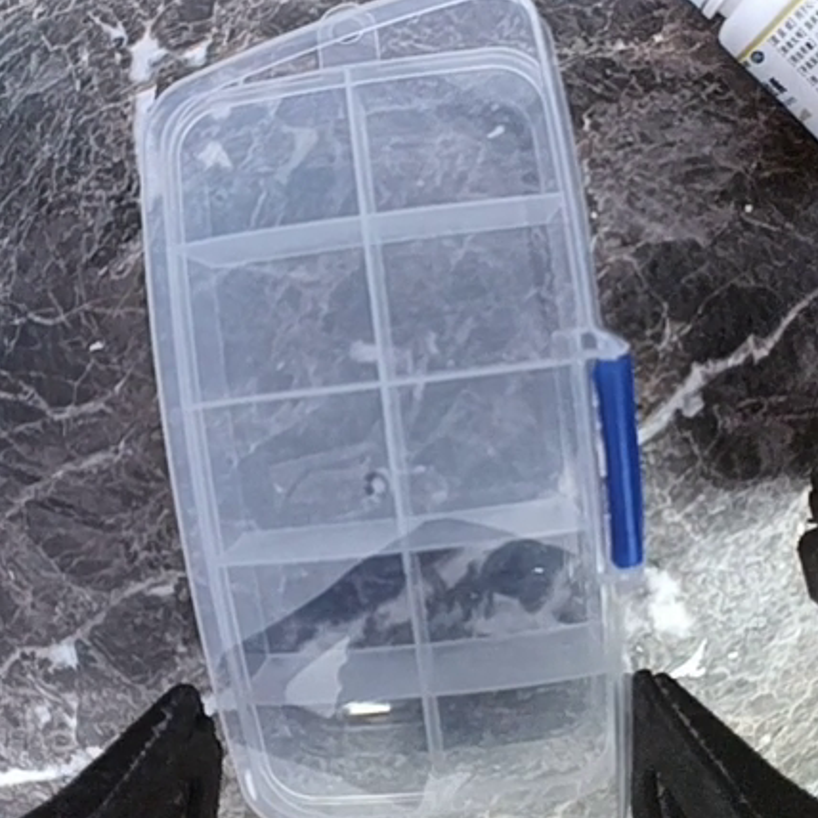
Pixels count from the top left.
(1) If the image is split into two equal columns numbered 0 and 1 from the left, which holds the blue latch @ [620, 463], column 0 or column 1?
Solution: column 1
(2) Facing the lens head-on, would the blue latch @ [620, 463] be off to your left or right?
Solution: left
